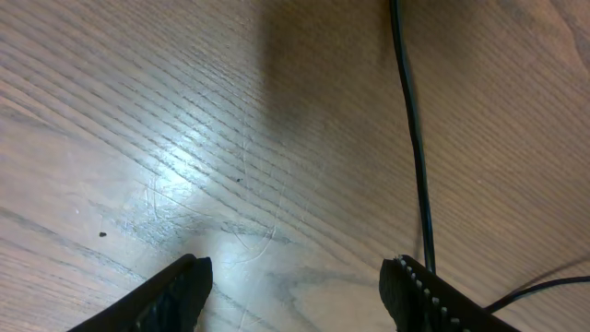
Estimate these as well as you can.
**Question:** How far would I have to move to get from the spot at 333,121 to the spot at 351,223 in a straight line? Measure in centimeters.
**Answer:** About 7.1 cm.

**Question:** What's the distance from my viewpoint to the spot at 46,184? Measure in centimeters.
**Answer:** About 17.2 cm from the camera.

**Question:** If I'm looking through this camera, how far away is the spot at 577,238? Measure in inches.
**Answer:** Close to 8.8 in.

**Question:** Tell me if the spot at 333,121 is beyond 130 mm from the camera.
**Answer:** Yes

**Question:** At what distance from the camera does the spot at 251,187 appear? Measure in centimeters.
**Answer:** I'd say 18.4 cm.

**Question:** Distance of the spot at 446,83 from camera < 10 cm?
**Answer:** No

